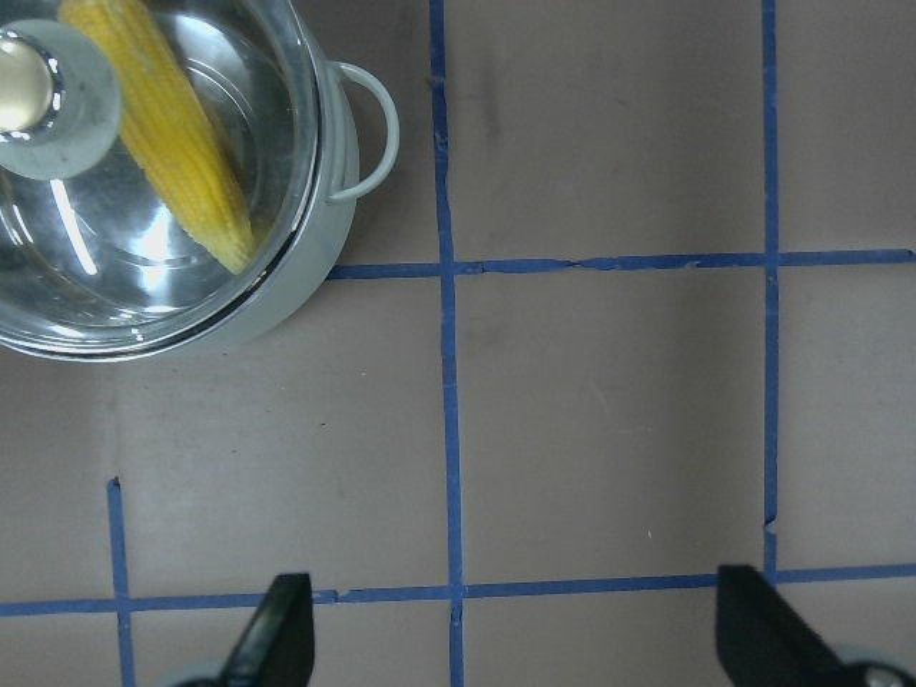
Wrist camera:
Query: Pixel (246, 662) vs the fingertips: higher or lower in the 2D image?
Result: Lower.
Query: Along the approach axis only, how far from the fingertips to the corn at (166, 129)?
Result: About 23.1 cm.
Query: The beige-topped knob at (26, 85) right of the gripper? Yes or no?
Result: No.
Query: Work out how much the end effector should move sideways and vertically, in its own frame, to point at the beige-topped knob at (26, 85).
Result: 19.3 cm left and 15.5 cm up.
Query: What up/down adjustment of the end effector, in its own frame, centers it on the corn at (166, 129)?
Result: 15.9 cm up.
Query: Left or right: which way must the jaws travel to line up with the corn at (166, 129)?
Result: Left.
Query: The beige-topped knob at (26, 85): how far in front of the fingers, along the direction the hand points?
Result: About 12.8 cm.
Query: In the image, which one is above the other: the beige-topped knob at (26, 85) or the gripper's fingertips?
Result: The beige-topped knob at (26, 85).
